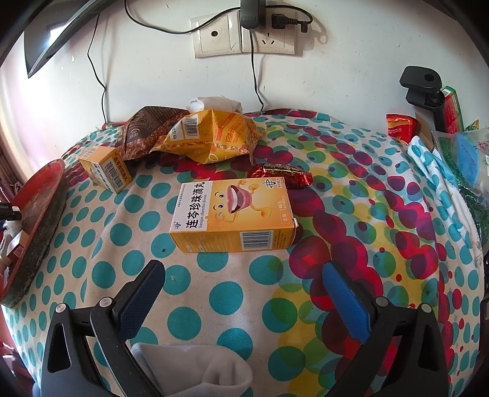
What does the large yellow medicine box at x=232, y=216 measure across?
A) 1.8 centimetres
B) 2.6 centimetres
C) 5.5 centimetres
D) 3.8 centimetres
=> C) 5.5 centimetres
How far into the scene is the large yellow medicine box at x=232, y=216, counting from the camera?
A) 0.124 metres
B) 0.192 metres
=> A) 0.124 metres
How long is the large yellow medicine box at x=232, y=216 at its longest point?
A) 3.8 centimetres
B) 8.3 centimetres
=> B) 8.3 centimetres
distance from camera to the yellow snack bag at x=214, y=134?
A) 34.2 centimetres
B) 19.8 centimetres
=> B) 19.8 centimetres
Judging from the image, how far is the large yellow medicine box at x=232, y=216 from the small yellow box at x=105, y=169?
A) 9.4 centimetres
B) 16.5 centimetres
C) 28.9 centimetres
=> B) 16.5 centimetres
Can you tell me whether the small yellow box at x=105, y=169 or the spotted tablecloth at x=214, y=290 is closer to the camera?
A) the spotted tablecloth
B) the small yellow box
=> A) the spotted tablecloth
